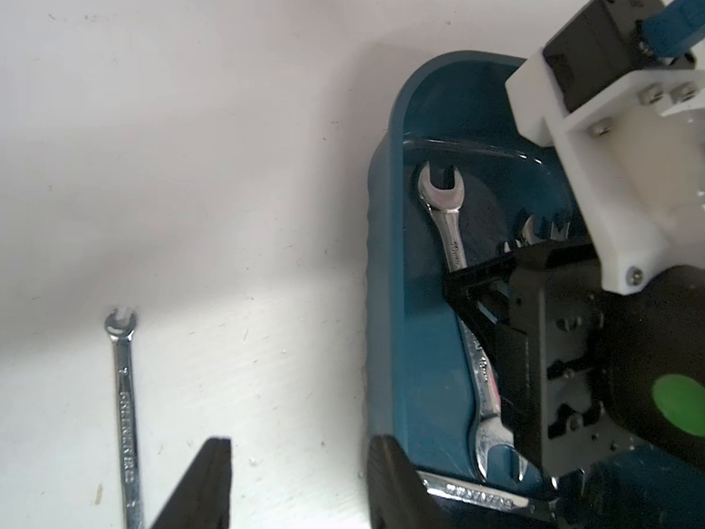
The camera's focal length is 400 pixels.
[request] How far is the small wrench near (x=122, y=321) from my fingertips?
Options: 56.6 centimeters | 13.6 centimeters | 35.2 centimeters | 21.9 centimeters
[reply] 13.6 centimeters
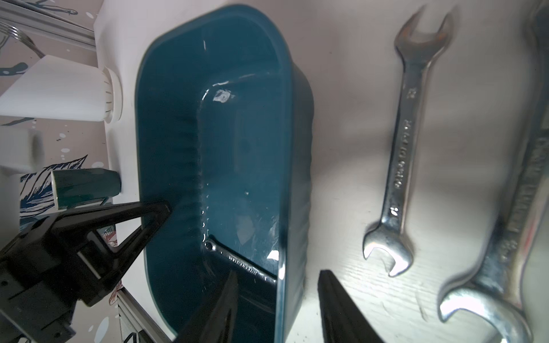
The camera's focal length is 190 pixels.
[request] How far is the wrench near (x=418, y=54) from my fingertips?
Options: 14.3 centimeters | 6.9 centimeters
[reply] 14.3 centimeters
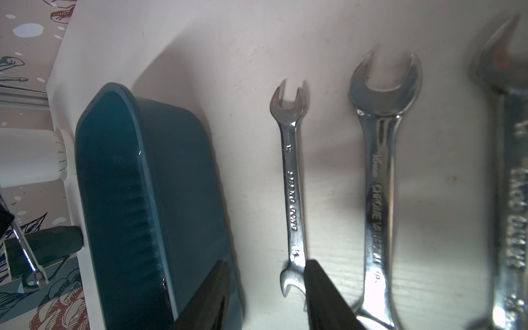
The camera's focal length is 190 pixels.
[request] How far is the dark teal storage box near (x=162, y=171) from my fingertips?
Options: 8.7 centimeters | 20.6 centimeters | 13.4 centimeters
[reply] 8.7 centimeters
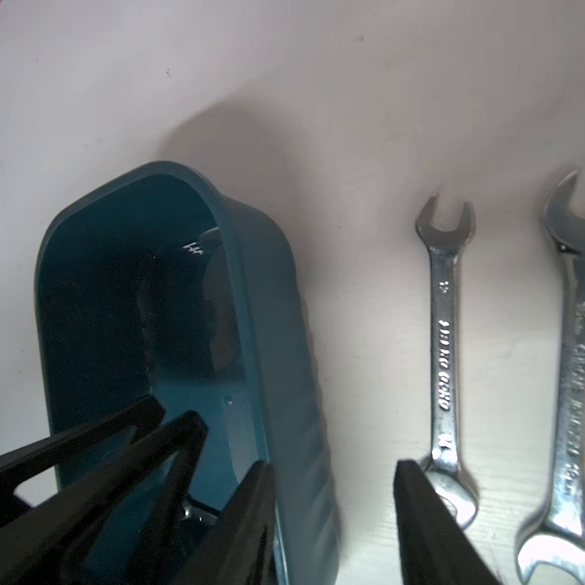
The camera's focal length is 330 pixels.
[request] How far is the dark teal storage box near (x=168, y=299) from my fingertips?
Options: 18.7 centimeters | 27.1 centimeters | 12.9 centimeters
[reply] 18.7 centimeters
